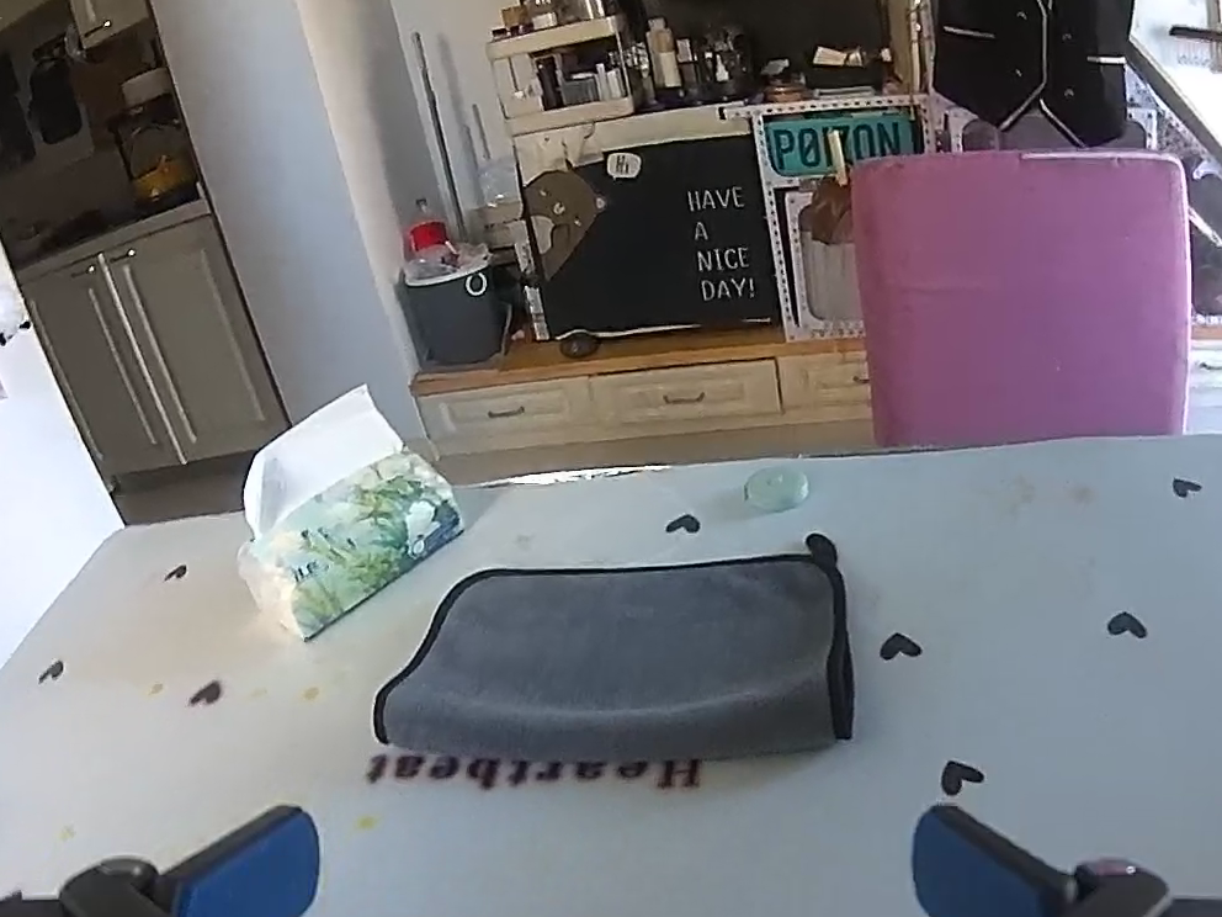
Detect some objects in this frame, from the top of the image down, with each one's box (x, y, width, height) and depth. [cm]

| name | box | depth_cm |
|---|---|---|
| teal license plate | [765, 108, 158, 71] | 188.2 |
| black letter board | [542, 136, 238, 202] | 214.6 |
| pink chair | [854, 152, 336, 295] | 175.8 |
| gray trash bin | [400, 260, 109, 106] | 236.9 |
| floral tissue box | [239, 450, 223, 188] | 70.4 |
| gray towel | [374, 536, 480, 226] | 57.7 |

